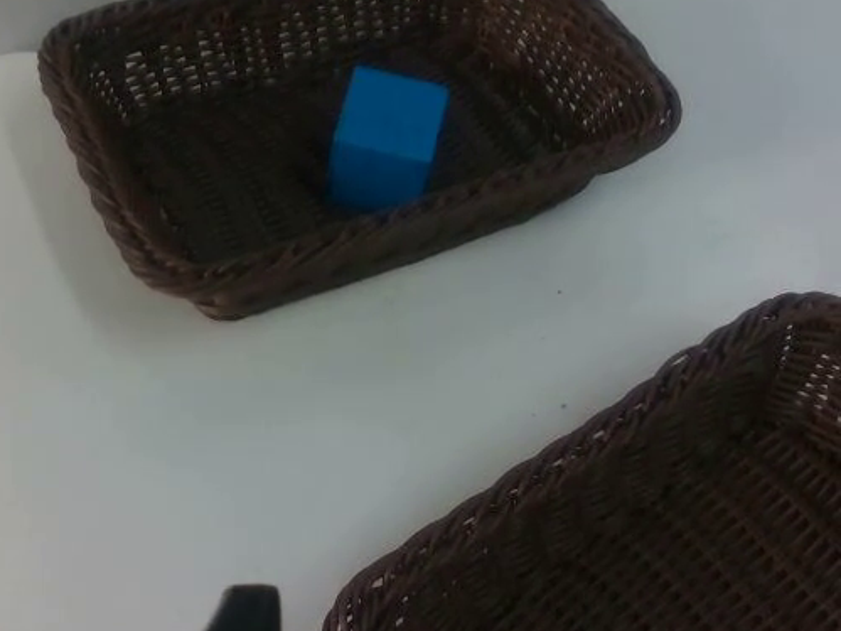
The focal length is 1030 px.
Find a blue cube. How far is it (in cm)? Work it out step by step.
Pixel: (393, 112)
Endpoints: (335, 131), (432, 156)
Size in the image = √((432 - 335)² + (156 - 131)²) = 100 px
Physical size ≈ 4.8 cm
Depth = focal length × physical size / size in the image = 1030 × 4.8 / 100 = 49.4 cm
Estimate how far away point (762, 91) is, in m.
0.631
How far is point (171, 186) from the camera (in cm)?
55.2
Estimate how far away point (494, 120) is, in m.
0.587
